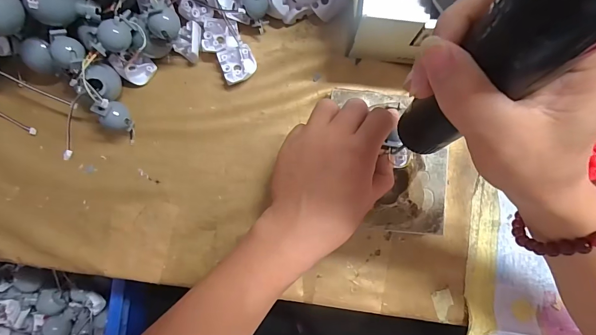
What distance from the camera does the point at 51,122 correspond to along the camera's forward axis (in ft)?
1.072

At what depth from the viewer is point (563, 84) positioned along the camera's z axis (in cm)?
13.1

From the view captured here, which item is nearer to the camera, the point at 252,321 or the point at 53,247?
the point at 252,321

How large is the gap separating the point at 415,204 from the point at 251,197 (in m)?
0.142

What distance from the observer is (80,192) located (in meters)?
0.316

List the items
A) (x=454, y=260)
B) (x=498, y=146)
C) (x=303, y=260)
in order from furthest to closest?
(x=454, y=260)
(x=303, y=260)
(x=498, y=146)

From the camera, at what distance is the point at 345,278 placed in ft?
0.991

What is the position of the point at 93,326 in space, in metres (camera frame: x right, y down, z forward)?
(-0.280, 0.218, 0.469)

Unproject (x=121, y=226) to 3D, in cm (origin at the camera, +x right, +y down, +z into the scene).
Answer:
(-16.0, 5.4, 31.1)

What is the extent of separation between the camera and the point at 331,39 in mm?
323

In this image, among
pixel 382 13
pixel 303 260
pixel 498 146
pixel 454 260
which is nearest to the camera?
pixel 498 146

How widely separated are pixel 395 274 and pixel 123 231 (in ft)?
0.816

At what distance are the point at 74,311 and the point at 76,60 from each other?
14.57 inches

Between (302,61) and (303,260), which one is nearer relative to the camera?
(303,260)

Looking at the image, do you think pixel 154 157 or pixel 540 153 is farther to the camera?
pixel 154 157

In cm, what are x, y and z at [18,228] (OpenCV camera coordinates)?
(-25.5, 5.5, 31.3)

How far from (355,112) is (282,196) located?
7.8cm

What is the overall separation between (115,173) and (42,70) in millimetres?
113

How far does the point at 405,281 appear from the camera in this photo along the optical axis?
303 mm

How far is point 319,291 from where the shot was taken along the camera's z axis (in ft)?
0.992

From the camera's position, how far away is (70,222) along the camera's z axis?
311mm

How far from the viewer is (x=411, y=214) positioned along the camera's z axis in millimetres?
282

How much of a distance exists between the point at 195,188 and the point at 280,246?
127 mm
